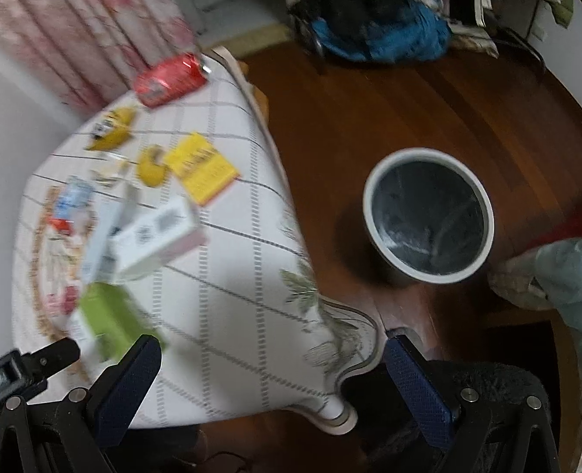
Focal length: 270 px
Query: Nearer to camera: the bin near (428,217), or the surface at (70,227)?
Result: surface at (70,227)
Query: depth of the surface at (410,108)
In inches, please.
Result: 31.9
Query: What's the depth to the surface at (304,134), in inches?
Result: 32.5
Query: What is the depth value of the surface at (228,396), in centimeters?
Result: 21.1
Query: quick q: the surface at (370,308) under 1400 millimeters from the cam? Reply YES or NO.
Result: YES.
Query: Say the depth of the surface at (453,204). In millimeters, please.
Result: 483
